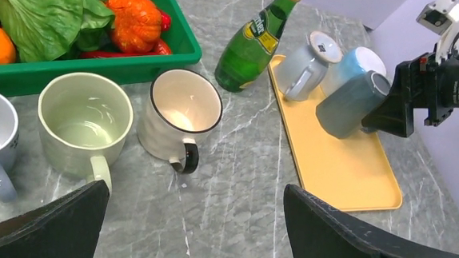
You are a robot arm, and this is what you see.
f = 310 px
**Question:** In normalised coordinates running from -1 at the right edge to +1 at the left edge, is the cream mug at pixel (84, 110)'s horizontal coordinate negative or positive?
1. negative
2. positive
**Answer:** 2.

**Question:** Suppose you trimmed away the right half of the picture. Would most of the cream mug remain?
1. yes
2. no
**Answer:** 1.

